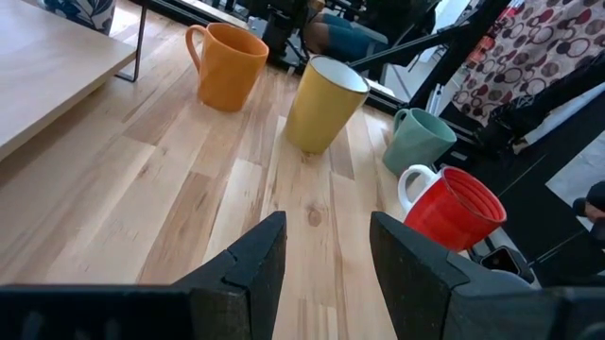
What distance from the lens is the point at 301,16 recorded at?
599 millimetres

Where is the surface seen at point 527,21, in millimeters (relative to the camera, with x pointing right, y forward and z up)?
(1815, 2457, 1232)

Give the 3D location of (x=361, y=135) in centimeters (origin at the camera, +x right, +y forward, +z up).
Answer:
(11.0, 59.1, 7.2)

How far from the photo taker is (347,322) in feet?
0.94

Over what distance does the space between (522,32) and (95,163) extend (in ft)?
10.45

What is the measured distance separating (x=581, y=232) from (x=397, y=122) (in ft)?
7.20

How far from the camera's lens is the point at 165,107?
1.328 feet

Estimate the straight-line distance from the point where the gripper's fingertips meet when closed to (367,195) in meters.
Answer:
0.35

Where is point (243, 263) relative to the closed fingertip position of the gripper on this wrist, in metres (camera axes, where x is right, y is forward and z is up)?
(-0.024, -0.042, -0.001)

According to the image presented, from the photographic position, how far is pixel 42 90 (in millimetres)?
273

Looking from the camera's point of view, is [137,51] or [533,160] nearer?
[137,51]

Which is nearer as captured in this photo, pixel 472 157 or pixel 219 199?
pixel 219 199

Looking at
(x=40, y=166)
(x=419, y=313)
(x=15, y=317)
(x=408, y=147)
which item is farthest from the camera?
(x=408, y=147)

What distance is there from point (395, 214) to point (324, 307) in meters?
0.21

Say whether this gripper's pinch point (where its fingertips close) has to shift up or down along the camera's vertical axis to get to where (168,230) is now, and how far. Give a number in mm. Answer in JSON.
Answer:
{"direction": "down", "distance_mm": 34}

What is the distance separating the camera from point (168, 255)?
261 mm

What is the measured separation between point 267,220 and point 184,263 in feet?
0.65

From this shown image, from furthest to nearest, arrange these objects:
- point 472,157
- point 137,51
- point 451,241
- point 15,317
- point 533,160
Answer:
point 533,160 → point 472,157 → point 137,51 → point 451,241 → point 15,317

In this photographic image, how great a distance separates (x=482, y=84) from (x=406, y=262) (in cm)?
333.6

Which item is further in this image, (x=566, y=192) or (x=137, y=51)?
(x=566, y=192)

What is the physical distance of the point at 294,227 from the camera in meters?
0.35

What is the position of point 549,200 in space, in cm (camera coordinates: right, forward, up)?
(176.4, 217.7, -20.0)

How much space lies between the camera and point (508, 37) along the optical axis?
263.4cm

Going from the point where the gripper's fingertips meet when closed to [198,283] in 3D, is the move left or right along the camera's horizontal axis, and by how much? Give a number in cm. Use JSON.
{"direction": "left", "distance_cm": 3.1}

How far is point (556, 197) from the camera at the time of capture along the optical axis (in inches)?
84.26

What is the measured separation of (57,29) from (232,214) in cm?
29.4

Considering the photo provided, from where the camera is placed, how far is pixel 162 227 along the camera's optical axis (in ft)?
0.91
